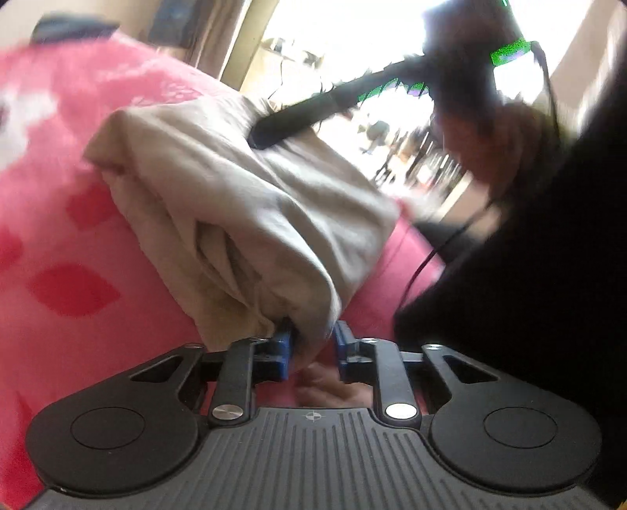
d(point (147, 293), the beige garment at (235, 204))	7.4 cm
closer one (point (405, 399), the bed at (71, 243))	point (405, 399)
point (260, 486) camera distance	4.0 cm
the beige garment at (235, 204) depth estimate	13.3 cm
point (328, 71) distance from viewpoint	168.2 cm
